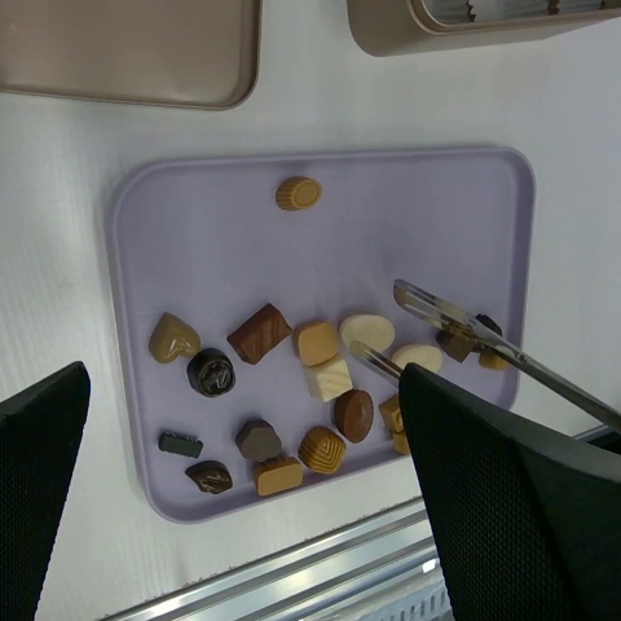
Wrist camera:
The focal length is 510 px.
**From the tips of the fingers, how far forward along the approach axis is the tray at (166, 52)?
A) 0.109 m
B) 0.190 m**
B

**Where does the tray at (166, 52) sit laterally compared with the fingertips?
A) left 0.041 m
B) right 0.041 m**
A

